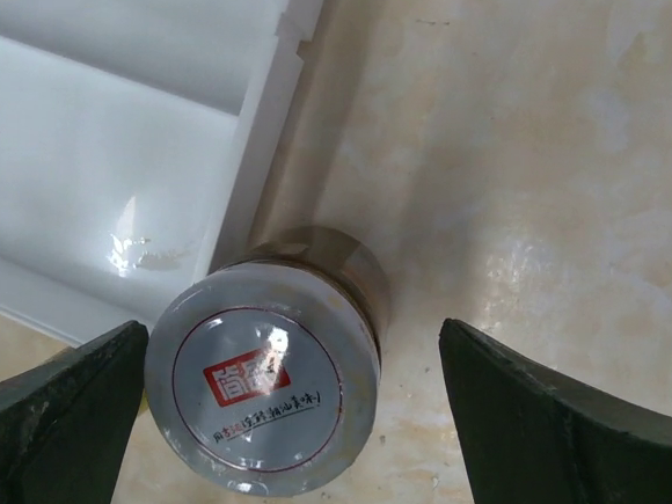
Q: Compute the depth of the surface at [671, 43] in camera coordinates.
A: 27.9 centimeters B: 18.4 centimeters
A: B
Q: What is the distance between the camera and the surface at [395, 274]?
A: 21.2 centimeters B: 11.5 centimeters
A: A
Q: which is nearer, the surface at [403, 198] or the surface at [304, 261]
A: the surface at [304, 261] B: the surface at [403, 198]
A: A
